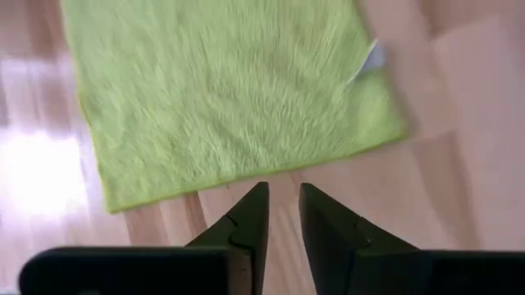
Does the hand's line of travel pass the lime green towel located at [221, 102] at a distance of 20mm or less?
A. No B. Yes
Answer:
A
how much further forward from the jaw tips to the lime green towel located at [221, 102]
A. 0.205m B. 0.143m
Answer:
B
